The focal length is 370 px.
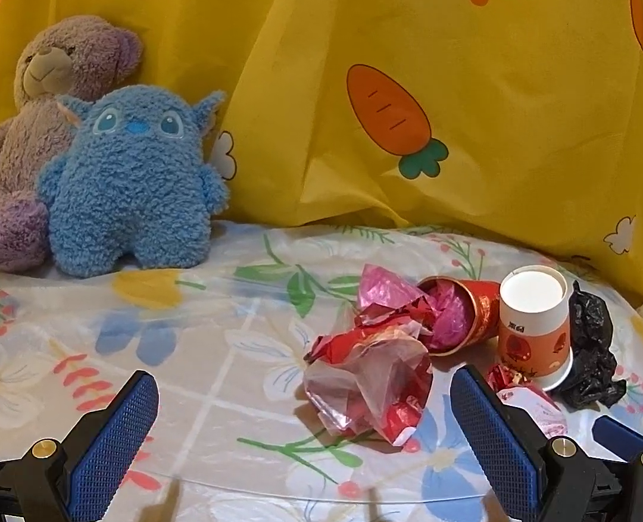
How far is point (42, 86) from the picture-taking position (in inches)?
12.49

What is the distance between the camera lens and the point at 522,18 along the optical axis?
0.296 m

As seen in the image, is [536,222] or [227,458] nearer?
[227,458]

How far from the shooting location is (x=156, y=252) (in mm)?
318

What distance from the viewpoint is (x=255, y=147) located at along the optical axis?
35.6 cm

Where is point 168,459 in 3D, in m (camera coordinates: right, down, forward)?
(-0.085, 0.110, 0.167)

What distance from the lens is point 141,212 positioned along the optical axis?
11.81 inches

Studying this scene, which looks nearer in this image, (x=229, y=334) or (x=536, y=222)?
(x=229, y=334)

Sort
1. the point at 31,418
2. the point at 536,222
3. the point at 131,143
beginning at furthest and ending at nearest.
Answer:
the point at 536,222
the point at 131,143
the point at 31,418

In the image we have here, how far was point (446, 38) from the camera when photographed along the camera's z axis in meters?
0.356

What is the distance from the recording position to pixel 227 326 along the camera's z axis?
0.908 feet

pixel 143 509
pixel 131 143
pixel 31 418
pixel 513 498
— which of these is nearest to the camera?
pixel 513 498

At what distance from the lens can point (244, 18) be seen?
1.112 ft

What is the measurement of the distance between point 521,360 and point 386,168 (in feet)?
0.987

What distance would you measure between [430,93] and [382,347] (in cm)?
34.7

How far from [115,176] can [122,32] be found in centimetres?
28.1

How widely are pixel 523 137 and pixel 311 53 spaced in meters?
0.257

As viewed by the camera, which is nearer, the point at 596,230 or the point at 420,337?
the point at 420,337

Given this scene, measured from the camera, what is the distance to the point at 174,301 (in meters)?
0.282

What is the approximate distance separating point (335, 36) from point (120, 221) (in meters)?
0.263

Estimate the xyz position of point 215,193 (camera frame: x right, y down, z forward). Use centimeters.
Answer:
(-10.7, -7.0, 35.4)

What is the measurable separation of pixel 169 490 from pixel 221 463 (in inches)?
1.34

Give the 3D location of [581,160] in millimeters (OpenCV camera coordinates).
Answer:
(307, -120, 335)
